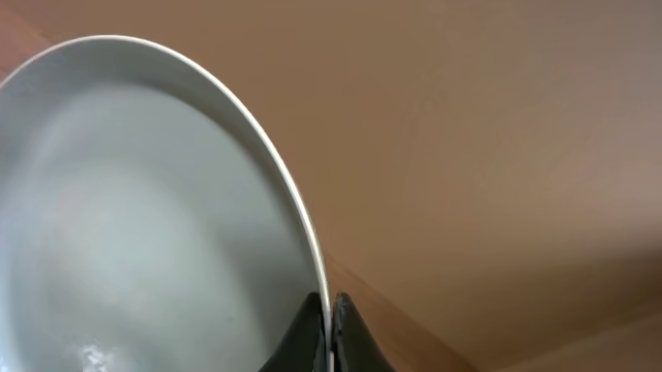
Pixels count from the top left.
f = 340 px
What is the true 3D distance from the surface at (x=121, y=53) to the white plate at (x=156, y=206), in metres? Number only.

0.055

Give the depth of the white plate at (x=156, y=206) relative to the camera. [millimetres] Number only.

128

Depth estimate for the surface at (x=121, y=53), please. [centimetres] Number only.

11.1

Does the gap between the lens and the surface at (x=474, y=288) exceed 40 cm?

yep

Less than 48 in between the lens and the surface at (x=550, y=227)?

yep

